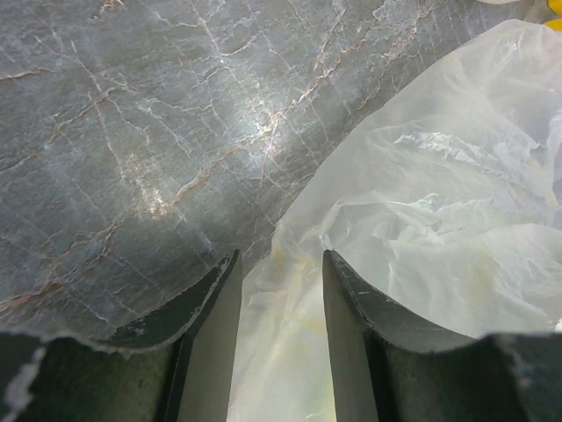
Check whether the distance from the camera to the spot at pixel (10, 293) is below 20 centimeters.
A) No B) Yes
B
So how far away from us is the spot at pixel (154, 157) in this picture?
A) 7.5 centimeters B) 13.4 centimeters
B
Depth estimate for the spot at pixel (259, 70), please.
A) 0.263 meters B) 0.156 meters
B
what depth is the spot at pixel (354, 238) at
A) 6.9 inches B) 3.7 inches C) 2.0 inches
A
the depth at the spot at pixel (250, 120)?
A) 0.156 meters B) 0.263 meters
A
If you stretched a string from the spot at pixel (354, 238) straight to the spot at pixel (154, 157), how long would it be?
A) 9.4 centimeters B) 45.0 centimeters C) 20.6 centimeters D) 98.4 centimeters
A
